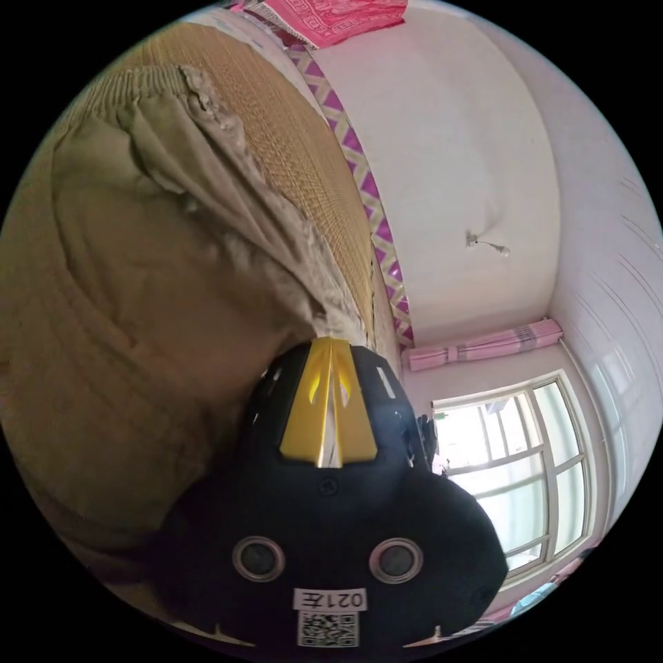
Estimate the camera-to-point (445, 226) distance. 1.89 meters
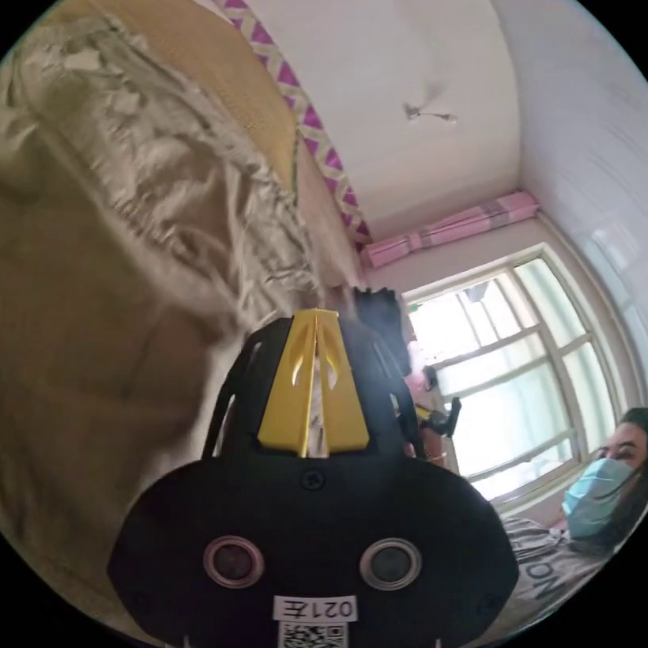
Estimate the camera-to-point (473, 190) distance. 2.44 meters
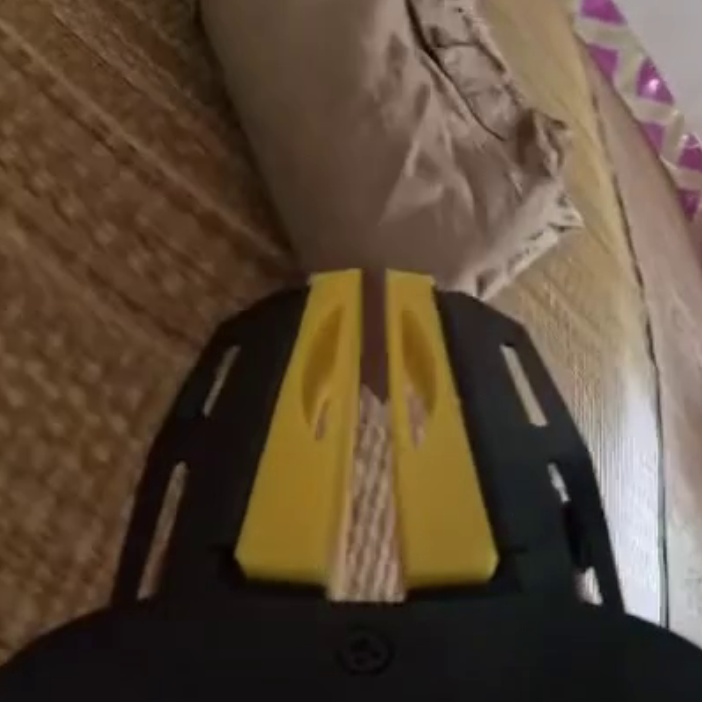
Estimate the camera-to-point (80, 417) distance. 0.23 meters
